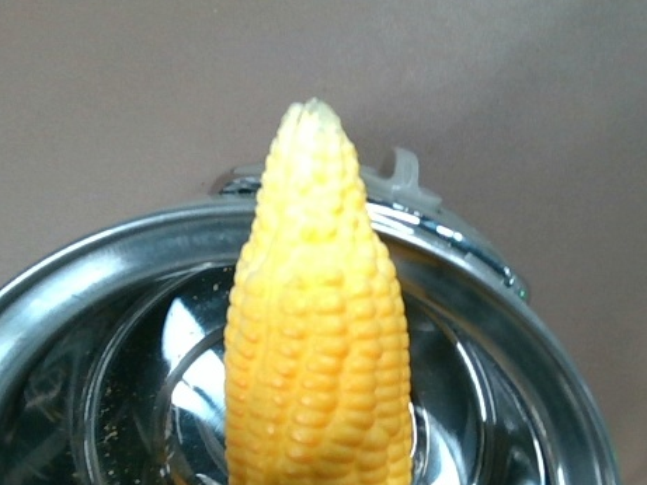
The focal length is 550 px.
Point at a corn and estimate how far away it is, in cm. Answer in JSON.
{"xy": [316, 337], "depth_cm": 10.6}
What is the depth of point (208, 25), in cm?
25.4
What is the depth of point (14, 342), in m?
0.155
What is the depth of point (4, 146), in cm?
26.5
